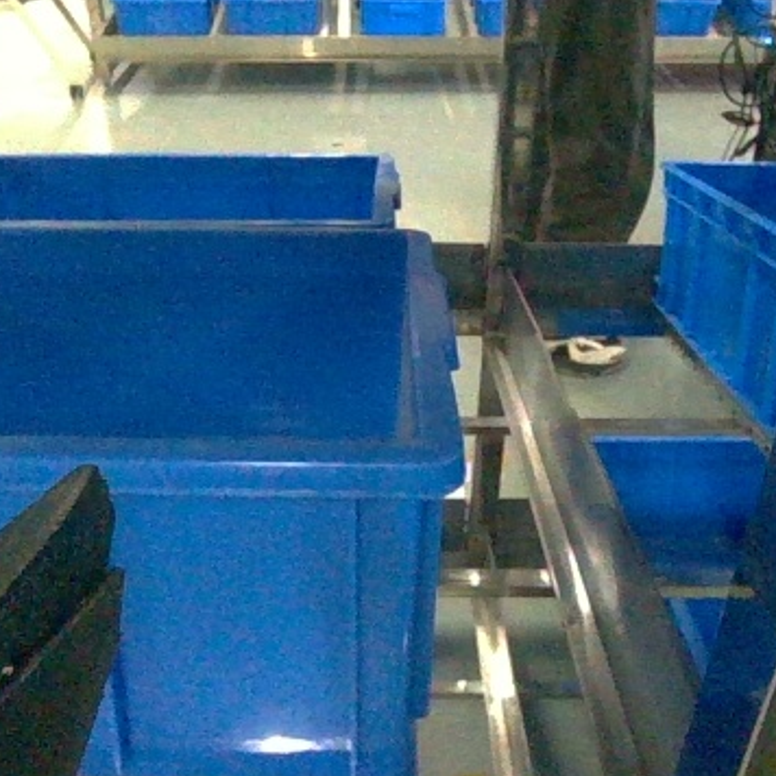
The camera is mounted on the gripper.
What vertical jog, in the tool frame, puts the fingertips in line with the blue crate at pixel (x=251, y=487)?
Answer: 150 mm down.
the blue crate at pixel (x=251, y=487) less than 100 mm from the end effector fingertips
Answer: Nope.
